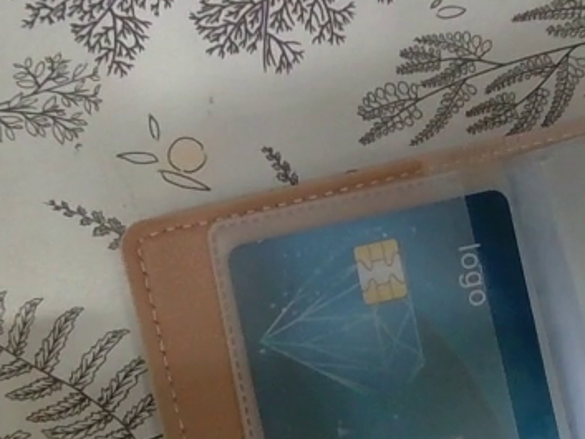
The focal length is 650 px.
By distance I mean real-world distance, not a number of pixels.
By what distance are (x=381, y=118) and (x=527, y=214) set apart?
35 mm

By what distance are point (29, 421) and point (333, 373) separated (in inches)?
2.34

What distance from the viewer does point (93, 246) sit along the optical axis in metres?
0.13

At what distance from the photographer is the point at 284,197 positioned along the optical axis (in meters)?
0.13

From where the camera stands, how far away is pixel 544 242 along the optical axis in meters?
0.13

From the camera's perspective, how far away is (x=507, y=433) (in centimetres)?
12.7

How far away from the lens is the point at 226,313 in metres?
0.13

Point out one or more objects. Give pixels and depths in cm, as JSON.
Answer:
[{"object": "gold chip", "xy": [378, 272], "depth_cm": 12.6}]

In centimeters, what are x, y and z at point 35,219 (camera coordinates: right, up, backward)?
(-5.0, 0.0, -12.6)

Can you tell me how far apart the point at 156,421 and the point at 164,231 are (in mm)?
37

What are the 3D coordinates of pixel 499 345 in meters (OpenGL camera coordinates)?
(0.040, -0.024, -0.127)

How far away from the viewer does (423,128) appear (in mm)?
131

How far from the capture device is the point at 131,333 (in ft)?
0.42

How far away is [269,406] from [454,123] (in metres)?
0.07

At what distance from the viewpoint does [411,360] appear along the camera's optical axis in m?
0.13
